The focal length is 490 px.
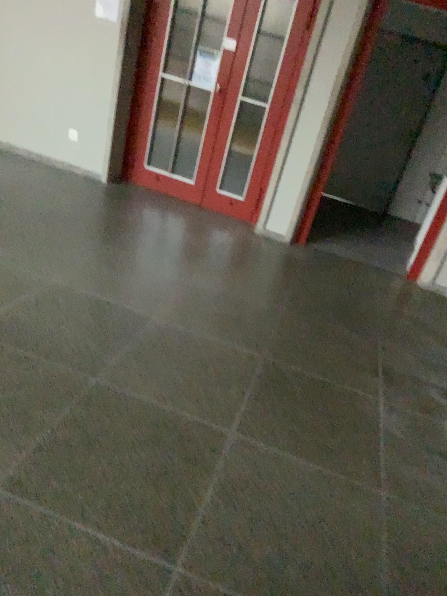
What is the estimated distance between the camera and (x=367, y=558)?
5.81 ft

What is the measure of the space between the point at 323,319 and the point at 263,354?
77cm

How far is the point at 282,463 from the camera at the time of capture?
208 cm

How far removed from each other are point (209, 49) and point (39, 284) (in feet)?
9.14

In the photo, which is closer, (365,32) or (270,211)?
(365,32)

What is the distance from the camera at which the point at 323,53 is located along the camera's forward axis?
393 centimetres

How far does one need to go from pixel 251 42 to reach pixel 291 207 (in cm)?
148

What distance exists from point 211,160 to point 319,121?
1113mm

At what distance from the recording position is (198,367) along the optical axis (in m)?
2.55

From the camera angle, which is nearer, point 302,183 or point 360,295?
point 360,295

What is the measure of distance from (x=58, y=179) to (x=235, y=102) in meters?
1.79

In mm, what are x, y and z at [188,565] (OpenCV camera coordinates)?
(-110, 884, 1589)

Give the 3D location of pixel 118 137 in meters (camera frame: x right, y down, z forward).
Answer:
(-0.99, -1.47, 4.71)

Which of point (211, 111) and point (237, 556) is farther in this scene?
point (211, 111)

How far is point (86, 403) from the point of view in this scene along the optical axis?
213cm

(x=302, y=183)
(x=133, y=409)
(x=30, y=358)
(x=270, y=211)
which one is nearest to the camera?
(x=133, y=409)

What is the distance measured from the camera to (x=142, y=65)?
4.59 m

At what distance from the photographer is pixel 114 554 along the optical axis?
1.56m

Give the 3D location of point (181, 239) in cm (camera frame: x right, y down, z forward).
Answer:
(-34, -43, 407)

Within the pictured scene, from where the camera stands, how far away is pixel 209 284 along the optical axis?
11.4ft

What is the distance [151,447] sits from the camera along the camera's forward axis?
2000 millimetres

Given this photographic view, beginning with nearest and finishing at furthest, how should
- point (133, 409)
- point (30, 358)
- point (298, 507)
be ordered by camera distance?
point (298, 507) → point (133, 409) → point (30, 358)

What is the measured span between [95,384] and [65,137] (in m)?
3.35
